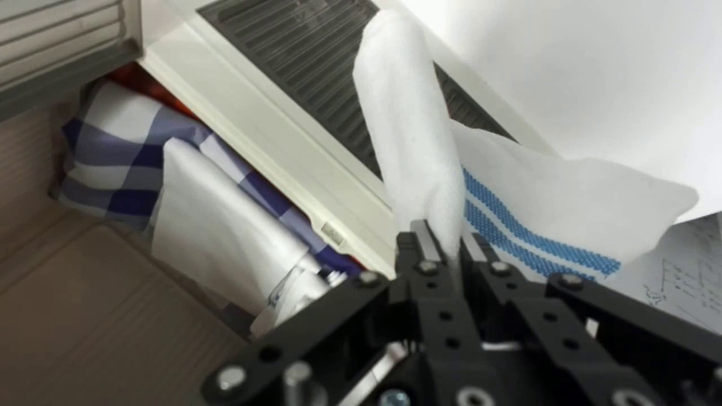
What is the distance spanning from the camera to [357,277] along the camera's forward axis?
121 millimetres

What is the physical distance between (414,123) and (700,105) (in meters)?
0.435

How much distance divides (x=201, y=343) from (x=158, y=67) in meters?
0.328

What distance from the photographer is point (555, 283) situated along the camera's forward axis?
12.0 cm

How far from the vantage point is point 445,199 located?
16.3cm

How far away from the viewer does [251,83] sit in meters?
0.323

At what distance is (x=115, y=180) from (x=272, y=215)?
0.155 metres

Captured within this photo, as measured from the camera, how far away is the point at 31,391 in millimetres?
396

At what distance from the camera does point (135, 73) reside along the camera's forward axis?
322mm

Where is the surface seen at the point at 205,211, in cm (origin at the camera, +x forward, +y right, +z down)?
(36.3, -13.7, 0.7)

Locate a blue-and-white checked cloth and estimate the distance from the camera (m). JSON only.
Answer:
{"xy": [124, 147], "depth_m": 0.345}

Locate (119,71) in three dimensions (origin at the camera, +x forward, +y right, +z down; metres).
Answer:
(0.324, -0.189, -0.103)

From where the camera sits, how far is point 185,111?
0.337 meters

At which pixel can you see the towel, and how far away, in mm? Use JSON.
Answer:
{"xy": [409, 129], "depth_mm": 183}

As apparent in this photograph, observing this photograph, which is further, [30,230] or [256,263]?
[30,230]

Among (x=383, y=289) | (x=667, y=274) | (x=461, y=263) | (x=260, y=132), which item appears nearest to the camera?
(x=383, y=289)

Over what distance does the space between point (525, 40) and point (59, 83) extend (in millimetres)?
452

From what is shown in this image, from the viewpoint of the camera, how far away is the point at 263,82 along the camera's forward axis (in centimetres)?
32.7

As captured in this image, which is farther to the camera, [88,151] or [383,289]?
[88,151]
